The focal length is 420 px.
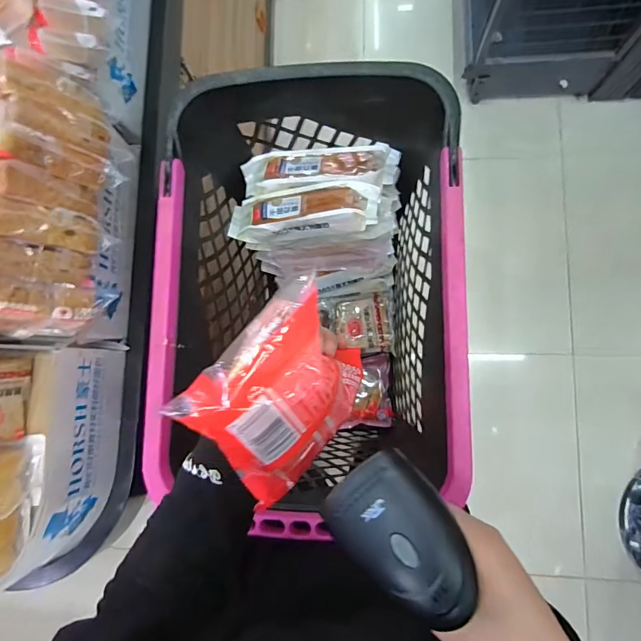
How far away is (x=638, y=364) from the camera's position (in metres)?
1.20

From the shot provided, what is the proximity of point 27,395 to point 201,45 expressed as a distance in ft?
2.34

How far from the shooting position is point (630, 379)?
1.21 meters

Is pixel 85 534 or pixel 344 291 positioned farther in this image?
pixel 344 291

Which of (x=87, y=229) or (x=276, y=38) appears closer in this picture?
(x=87, y=229)

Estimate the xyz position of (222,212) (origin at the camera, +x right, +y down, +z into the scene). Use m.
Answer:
(-0.163, -0.179, 0.695)

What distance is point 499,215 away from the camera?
1.31 m

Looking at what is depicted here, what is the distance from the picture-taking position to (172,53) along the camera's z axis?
2.265 ft

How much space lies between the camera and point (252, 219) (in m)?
0.71

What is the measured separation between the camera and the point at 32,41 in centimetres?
42.3

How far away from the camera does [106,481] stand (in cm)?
55.6

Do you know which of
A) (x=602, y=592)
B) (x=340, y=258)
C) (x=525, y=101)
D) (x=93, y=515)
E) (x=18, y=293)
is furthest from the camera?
(x=525, y=101)

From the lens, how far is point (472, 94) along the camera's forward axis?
131.5 centimetres

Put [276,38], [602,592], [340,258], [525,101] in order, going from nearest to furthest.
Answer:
1. [340,258]
2. [602,592]
3. [525,101]
4. [276,38]

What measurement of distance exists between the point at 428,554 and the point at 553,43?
4.516 ft

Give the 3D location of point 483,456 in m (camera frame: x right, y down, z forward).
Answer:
(0.508, 0.424, 1.306)

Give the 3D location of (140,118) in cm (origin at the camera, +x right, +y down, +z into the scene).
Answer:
(-26.6, -29.8, 61.8)

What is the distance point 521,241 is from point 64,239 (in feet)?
4.05

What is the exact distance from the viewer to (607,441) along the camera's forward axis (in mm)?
1252

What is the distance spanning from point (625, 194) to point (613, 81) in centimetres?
33.3

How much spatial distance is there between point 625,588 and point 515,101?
4.754ft

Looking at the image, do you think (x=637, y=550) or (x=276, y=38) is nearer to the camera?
(x=637, y=550)

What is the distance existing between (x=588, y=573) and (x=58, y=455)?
4.408ft
